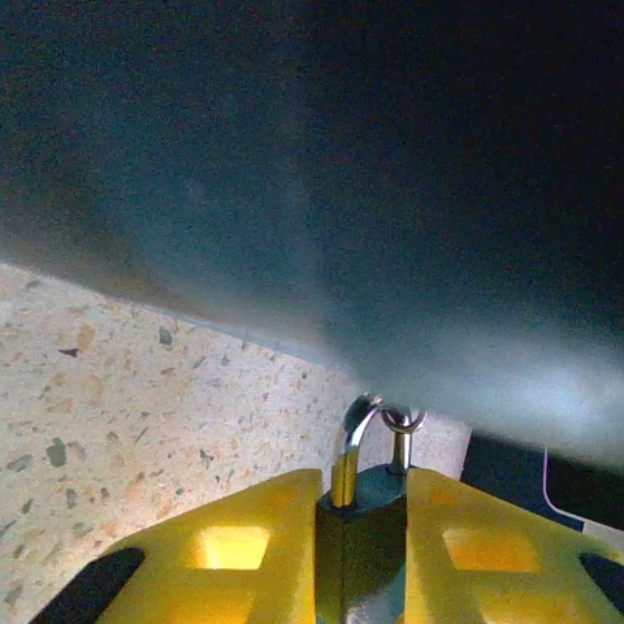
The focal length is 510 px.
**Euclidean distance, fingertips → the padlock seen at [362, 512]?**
Approximately 1.4 cm.

